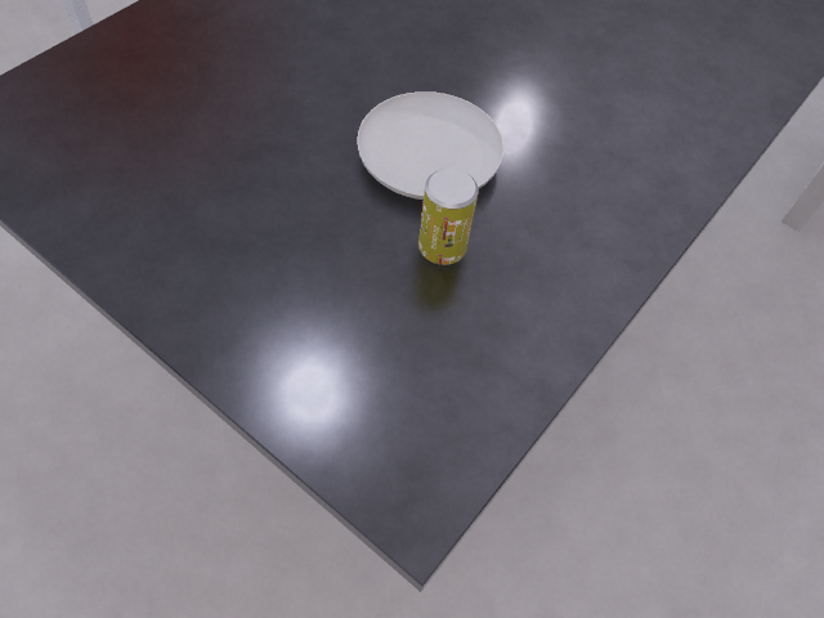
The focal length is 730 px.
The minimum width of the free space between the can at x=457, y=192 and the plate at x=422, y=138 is 34 millimetres.
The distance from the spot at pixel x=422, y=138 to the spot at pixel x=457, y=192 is 248 millimetres.
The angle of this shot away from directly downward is 33 degrees.
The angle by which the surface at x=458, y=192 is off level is 0 degrees.
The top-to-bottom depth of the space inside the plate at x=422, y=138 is 24 millimetres.
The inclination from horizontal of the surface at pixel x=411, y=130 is 0 degrees.
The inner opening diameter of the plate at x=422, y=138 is 212 millimetres.
